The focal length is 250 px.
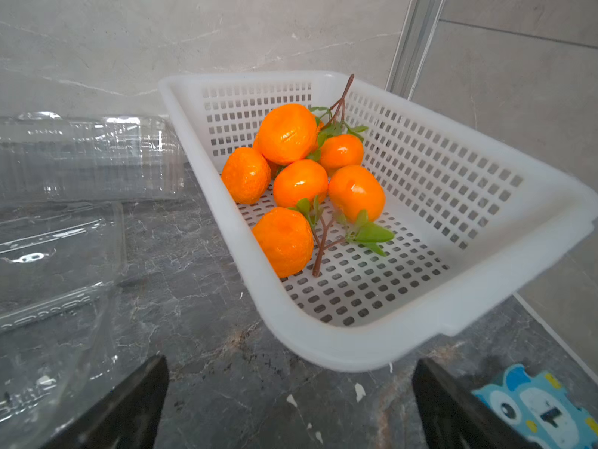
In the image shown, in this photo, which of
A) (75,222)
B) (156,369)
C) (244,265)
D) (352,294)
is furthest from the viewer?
(75,222)

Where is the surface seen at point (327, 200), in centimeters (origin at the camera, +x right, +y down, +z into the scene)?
(3.0, -2.4, 27.7)

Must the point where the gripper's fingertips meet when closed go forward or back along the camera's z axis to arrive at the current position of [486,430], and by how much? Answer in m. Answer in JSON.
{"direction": "back", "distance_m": 0.029}

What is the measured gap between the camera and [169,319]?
191 mm

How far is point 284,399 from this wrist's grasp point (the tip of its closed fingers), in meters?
0.089

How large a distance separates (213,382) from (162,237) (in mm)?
143

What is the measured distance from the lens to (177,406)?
0.154 meters

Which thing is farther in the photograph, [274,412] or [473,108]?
[473,108]

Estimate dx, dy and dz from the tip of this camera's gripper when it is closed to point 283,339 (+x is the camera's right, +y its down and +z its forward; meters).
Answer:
(-0.004, -0.013, -0.008)

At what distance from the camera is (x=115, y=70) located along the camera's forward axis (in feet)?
1.122

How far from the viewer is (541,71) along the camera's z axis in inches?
10.99

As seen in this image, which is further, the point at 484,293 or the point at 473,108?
the point at 473,108

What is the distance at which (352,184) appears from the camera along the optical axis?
247mm

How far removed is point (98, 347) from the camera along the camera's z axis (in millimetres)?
171

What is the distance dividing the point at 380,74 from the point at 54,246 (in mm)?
490

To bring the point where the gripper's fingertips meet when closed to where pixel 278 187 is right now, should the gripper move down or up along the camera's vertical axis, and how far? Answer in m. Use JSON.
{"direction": "up", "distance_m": 0.086}

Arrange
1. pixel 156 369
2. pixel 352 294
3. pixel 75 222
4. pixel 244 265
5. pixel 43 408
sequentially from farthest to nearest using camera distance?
pixel 75 222
pixel 352 294
pixel 43 408
pixel 244 265
pixel 156 369

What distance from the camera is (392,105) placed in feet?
1.028

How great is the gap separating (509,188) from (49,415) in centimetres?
36.4

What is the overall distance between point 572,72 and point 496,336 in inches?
10.00

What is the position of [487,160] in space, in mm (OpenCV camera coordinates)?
(175, -55, 236)

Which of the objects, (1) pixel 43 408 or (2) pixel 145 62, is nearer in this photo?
(1) pixel 43 408

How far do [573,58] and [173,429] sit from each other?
44.7 centimetres

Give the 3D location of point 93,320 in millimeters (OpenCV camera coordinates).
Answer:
(-153, 67, 183)

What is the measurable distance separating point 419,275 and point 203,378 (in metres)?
0.204

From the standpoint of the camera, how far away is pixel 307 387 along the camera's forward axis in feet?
0.558

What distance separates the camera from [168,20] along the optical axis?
0.323 m
